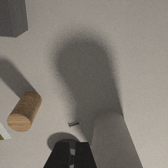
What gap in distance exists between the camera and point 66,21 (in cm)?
18.5

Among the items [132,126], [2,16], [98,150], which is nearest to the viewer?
[2,16]

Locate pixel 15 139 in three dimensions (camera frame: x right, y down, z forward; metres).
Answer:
(-0.118, 0.095, 0.286)

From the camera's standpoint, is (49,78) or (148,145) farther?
(148,145)

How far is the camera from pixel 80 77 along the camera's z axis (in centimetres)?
21.9

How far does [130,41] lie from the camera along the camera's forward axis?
7.58 inches

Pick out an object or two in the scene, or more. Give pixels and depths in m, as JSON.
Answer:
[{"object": "cup", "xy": [113, 143], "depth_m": 0.187}, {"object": "block", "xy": [0, 17], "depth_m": 0.150}, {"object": "cylinder", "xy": [25, 112], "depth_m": 0.198}, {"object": "bolt", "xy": [73, 124], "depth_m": 0.258}]

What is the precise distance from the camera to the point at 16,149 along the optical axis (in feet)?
0.982

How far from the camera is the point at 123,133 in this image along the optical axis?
0.205 metres

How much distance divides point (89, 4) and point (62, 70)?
0.085m

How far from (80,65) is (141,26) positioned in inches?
3.33

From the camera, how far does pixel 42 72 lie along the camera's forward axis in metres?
0.219

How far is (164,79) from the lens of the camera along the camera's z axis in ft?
0.704

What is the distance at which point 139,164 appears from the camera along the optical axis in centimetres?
17.2

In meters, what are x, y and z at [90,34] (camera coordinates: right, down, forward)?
(0.008, -0.057, 0.191)

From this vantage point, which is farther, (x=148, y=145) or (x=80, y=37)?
(x=148, y=145)

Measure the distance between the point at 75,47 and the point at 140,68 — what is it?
8.6 centimetres

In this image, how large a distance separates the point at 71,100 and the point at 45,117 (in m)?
0.054
